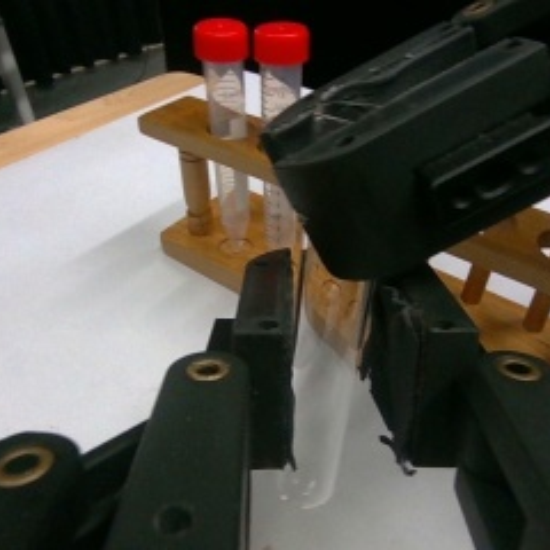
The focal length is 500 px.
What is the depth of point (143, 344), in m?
0.243
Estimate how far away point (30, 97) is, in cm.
200.0
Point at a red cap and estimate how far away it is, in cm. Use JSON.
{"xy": [221, 35], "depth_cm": 19.0}
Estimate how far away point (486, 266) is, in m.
0.169
